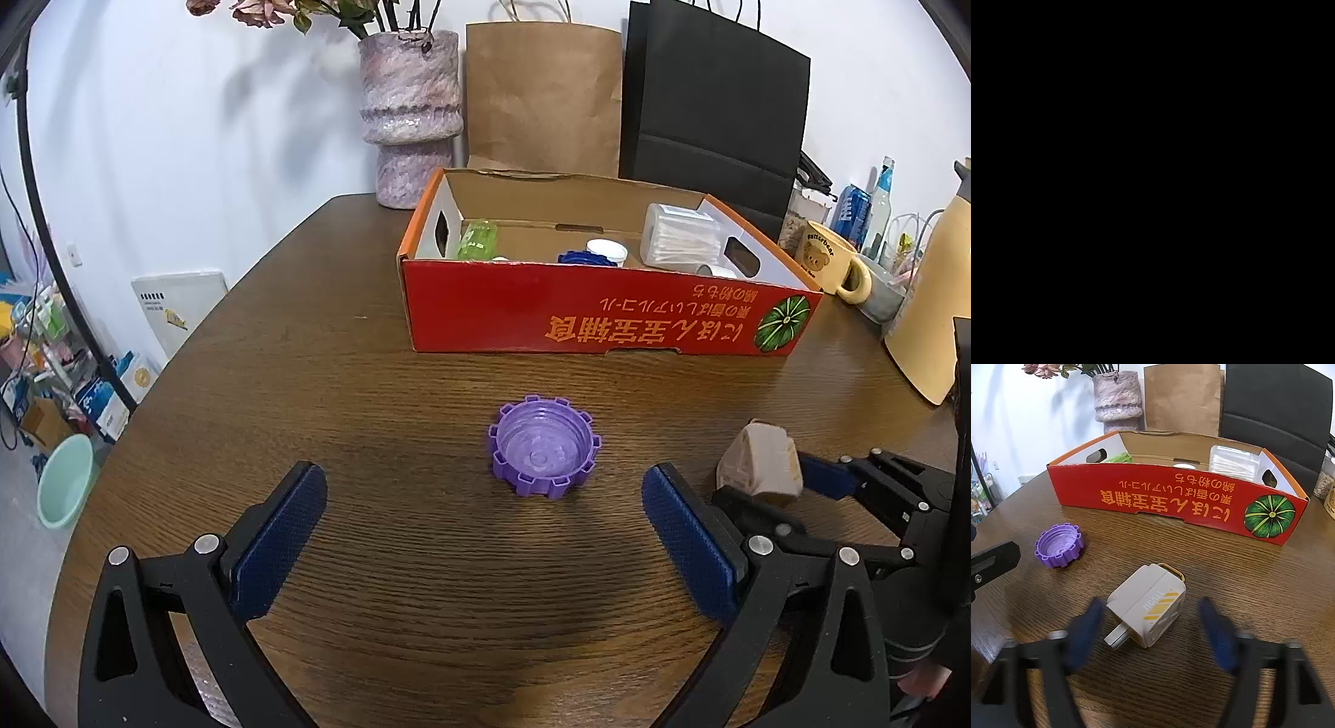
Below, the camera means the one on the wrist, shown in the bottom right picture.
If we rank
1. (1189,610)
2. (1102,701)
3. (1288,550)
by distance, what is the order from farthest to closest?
(1288,550) > (1189,610) > (1102,701)

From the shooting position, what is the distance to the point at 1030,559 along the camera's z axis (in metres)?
0.174

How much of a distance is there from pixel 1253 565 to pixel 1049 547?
214 mm

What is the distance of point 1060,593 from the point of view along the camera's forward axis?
14.3cm

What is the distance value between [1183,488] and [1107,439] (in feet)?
0.814

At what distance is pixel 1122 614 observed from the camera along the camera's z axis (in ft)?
0.304

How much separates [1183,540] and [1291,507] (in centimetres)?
12.5

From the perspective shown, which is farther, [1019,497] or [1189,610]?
[1019,497]

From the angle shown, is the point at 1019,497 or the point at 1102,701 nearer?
the point at 1102,701

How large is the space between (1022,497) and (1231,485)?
379 mm

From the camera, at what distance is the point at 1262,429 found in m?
0.262

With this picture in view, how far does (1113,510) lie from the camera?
8.89 inches

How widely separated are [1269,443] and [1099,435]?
1.757 ft

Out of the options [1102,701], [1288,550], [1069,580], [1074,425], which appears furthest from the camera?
[1074,425]

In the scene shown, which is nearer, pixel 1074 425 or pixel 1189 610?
pixel 1189 610

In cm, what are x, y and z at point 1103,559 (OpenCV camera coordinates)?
(-4.9, 1.4, 17.0)

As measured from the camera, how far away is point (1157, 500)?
19.2cm

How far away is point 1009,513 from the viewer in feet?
0.838

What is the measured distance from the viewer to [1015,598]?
0.447 ft

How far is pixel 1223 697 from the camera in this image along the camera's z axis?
8.2 centimetres

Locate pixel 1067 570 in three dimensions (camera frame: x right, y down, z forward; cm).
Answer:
(-8.5, 2.4, 16.2)

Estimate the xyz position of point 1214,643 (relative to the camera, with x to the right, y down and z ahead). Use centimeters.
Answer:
(3.1, 4.8, 7.6)
